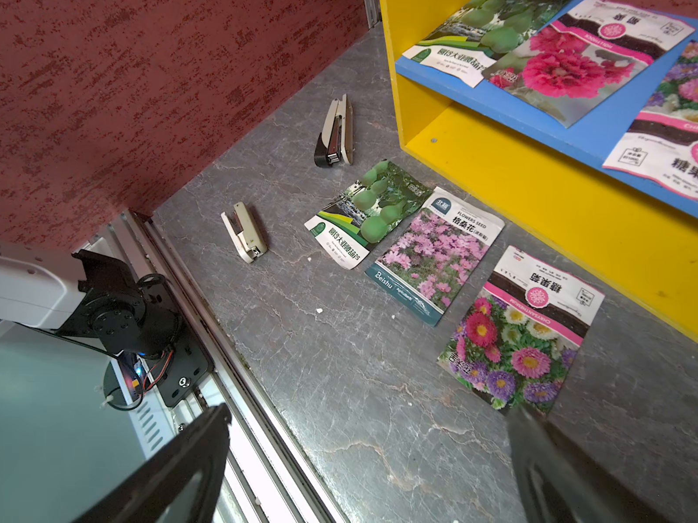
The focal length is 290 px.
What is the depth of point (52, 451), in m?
0.393
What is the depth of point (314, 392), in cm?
35.7
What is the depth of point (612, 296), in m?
0.332
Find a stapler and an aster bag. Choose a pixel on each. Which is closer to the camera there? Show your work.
Stapler: pixel (335, 143), depth ≈ 51.1 cm
Aster bag: pixel (510, 351), depth ≈ 33.0 cm
Comparison: 33.0 < 51.1
Closer: aster bag
